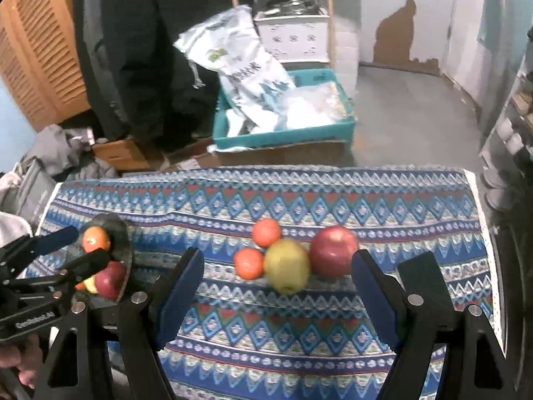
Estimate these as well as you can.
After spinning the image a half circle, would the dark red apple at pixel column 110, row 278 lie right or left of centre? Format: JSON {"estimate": "right"}
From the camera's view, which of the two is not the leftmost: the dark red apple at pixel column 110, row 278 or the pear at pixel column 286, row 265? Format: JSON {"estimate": "the pear"}
